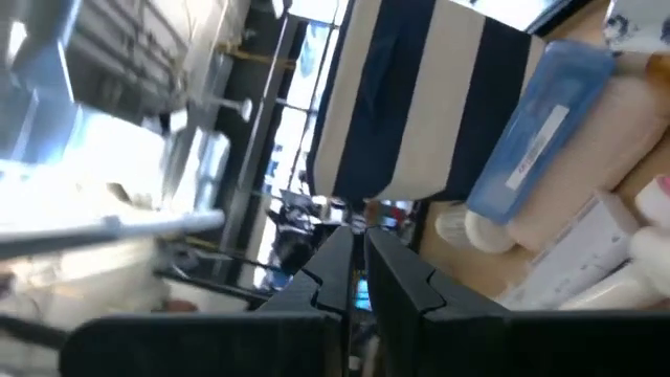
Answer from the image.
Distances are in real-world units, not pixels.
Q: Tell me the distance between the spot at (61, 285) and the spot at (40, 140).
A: 111 centimetres
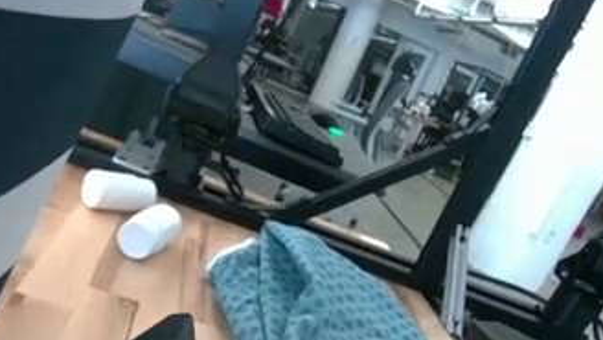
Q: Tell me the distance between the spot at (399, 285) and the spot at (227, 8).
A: 49 centimetres
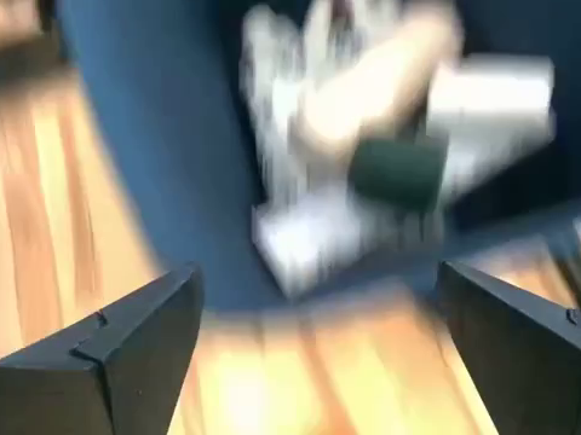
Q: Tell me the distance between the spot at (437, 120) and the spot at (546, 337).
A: 24 centimetres
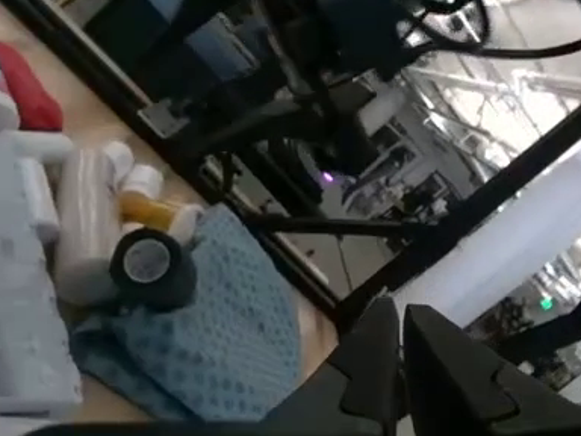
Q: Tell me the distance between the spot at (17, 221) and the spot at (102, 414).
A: 14 centimetres
